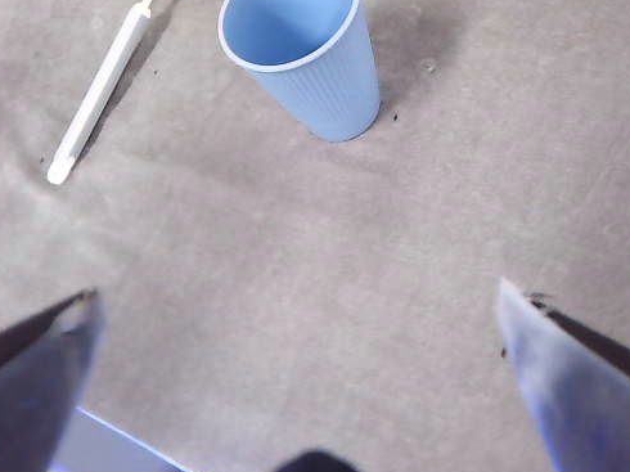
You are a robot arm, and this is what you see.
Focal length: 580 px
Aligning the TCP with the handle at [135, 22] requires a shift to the left.
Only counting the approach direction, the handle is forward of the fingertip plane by 397 mm.
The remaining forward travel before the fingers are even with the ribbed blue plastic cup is 273 mm.
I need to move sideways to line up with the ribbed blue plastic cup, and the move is 9 mm left.
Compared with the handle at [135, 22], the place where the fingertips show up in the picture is lower.
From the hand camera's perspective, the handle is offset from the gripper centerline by 27 mm up.
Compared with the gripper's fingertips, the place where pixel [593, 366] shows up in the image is lower.
